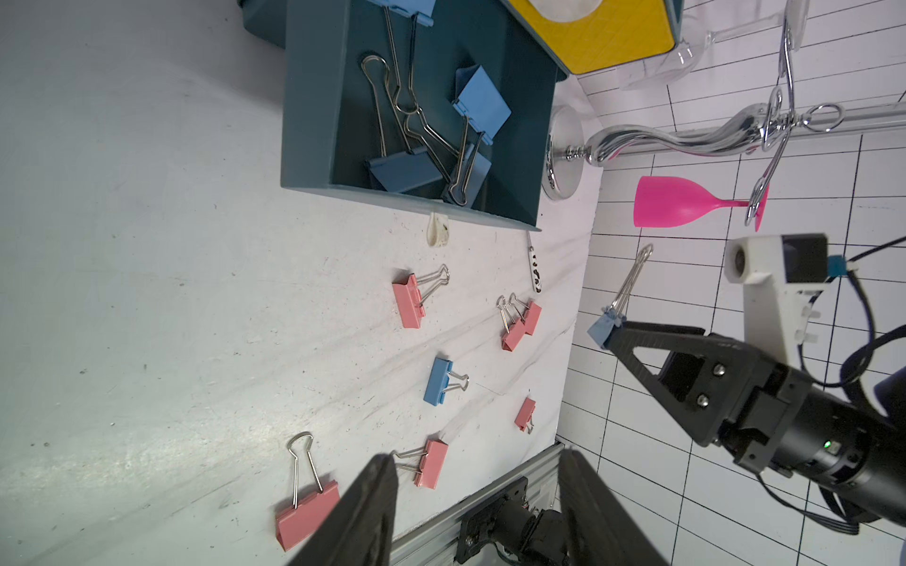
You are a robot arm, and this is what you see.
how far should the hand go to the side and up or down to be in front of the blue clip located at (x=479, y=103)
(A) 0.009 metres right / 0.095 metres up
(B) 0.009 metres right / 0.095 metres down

(A) 0.009 metres right / 0.095 metres up

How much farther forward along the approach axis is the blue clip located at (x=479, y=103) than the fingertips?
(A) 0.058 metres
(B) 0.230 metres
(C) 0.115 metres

(B) 0.230 metres

